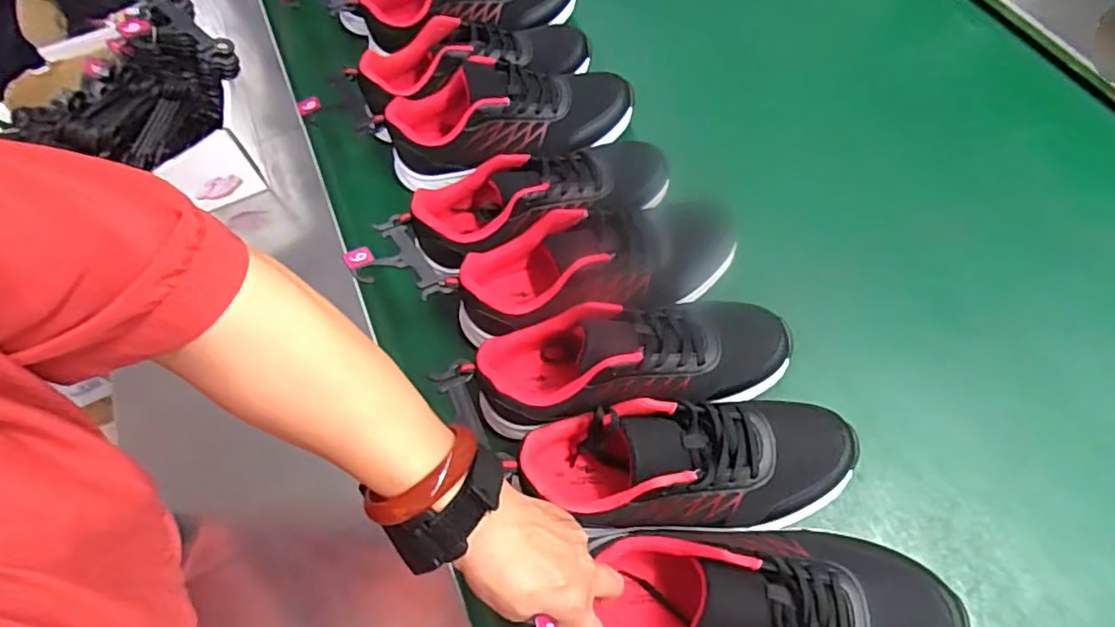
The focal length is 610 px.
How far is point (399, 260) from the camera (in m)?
0.53
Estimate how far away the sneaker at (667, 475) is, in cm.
47.1
